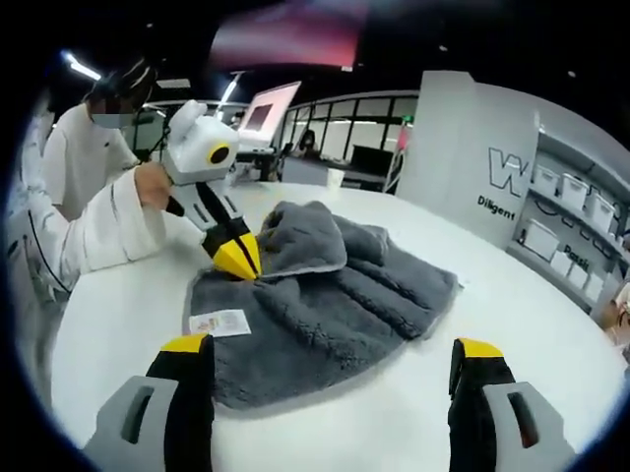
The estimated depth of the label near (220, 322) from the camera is 16 centimetres.
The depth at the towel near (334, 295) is 22 centimetres.
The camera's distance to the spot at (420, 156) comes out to 245 centimetres.
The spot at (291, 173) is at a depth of 276 centimetres.
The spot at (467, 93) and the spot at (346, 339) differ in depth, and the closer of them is the spot at (346, 339).
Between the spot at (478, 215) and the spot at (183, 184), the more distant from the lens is the spot at (478, 215).
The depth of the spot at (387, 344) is 17 centimetres.
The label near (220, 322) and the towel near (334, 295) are 12 centimetres apart.
